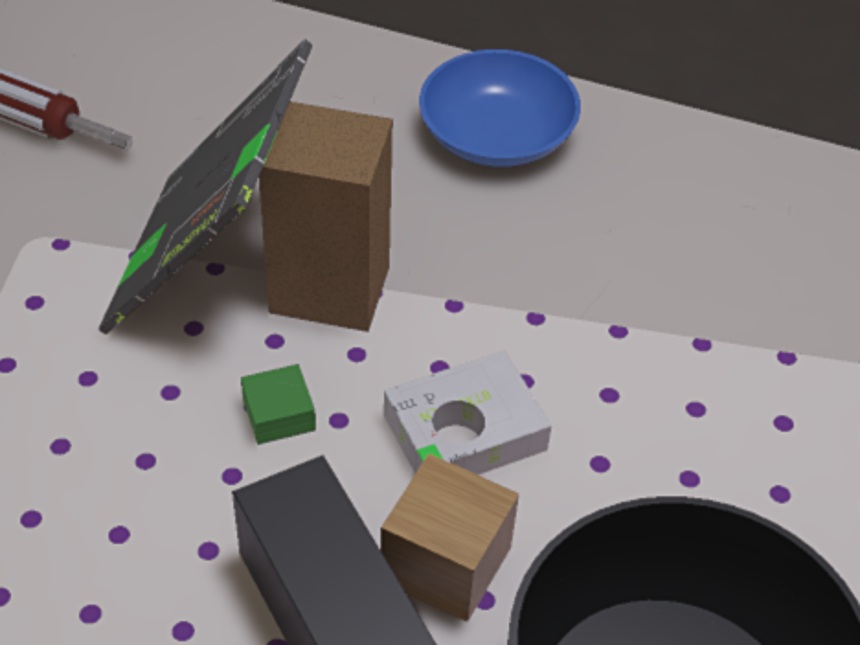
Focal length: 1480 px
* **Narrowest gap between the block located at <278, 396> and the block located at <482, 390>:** 3.4 centimetres
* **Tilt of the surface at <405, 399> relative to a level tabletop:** 0°
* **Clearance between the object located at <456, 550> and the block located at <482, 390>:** 0.9 centimetres
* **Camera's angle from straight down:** 41°
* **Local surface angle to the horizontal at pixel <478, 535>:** 1°
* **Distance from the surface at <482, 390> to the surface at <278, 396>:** 9.8 centimetres
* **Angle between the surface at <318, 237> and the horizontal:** 90°
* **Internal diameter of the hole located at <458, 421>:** 2.5 centimetres
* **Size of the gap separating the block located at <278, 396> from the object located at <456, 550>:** 6.9 centimetres
